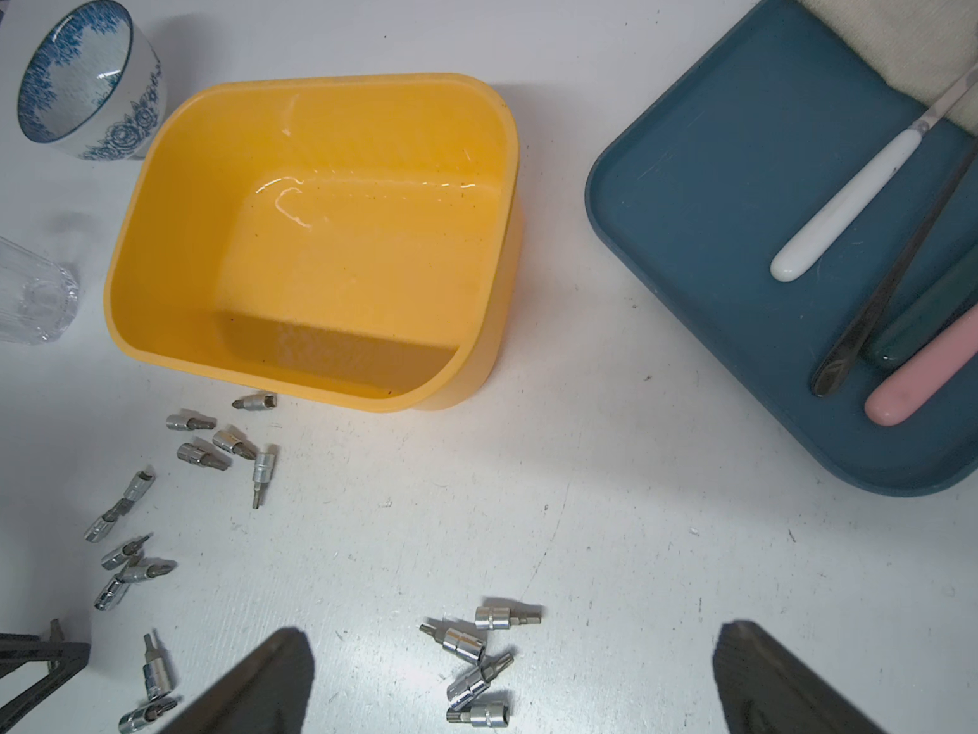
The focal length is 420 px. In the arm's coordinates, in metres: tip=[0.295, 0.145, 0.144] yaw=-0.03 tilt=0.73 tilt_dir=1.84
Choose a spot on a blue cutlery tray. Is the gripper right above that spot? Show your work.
Blue cutlery tray: pixel (744, 149)
Going straight down, the gripper lands at: (546, 556)
Error right in the picture ≈ 0.116 m
Error up in the picture ≈ 0.205 m
Picture right, in the arm's axes = (cos(yaw), sin(yaw)) = (cos(-0.03), sin(-0.03)) = (1.000, -0.030)
Picture up, in the arm's axes = (-sin(yaw), cos(yaw)) = (0.030, 1.000)
Move = error right × picture right + error up × picture up = 0.116 × (1.000, -0.030) + 0.205 × (0.030, 1.000) = (0.122, 0.202) m
Goal = tip + move = (0.295, 0.145) + (0.122, 0.202) = (0.417, 0.347) m
Distance to move = √(0.122² + 0.202²) = 0.236 m
Lined up (within 0.02 m)? 0.236 ≥ 0.02, so no
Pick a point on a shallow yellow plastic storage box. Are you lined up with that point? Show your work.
Shallow yellow plastic storage box: pixel (313, 267)
Going straight down, the gripper lands at: (546, 556)
Error right in the picture ≈ -0.151 m
Error up in the picture ≈ 0.171 m
Picture right, in the arm's axes = (cos(yaw), sin(yaw)) = (cos(-0.03), sin(-0.03)) = (1.000, -0.030)
Picture up, in the arm's axes = (-sin(yaw), cos(yaw)) = (0.030, 1.000)
Move = error right × picture right + error up × picture up = -0.151 × (1.000, -0.030) + 0.171 × (0.030, 1.000) = (-0.146, 0.176) m
Goal = tip + move = (0.295, 0.145) + (-0.146, 0.176) = (0.149, 0.321) m
Distance to move = √((-0.146)² + 0.176²) = 0.229 m
Lined up (within 0.02 m)? 0.229 ≥ 0.02, so no
